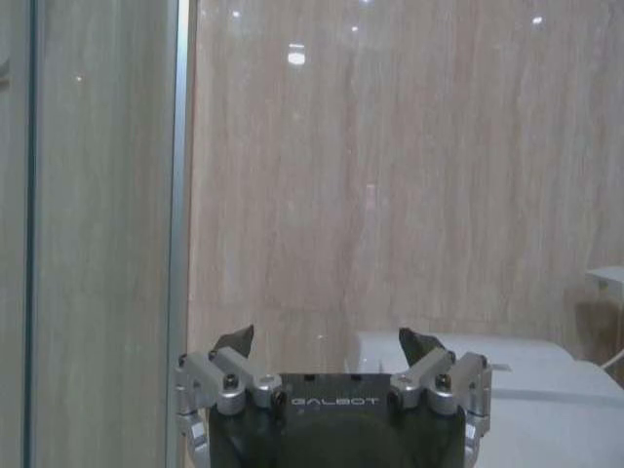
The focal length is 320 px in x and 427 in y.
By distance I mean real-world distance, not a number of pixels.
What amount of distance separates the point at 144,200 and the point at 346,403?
0.569 metres

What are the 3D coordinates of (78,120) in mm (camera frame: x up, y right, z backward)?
(109, -293, -389)

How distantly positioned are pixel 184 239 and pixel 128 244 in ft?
0.522

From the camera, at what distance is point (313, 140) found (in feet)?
2.370

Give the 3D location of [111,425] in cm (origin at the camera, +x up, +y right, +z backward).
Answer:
(-23.9, -34.6, -53.5)

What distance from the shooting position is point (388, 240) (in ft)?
2.403

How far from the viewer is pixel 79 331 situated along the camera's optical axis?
1.384ft

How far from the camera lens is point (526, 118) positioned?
74.7 centimetres

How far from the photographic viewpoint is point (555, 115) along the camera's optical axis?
0.750 m

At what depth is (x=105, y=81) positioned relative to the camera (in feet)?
1.446

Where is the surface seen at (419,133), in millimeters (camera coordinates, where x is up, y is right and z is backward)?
(185, 244, -737)

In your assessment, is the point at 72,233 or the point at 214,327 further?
the point at 214,327

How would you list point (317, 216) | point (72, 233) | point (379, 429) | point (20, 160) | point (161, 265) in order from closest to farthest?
point (379, 429) < point (20, 160) < point (72, 233) < point (161, 265) < point (317, 216)

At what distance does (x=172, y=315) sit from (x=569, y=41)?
40.90 inches

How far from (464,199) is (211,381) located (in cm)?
73.4

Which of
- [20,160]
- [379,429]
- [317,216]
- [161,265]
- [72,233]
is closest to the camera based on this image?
[379,429]

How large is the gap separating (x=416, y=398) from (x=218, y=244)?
633mm

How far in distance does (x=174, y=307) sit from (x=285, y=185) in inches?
12.27

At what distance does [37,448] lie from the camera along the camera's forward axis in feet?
1.198

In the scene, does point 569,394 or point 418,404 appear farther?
point 569,394

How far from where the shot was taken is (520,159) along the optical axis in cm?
74.5

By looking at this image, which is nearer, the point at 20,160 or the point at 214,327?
the point at 20,160

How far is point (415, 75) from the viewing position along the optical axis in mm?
736
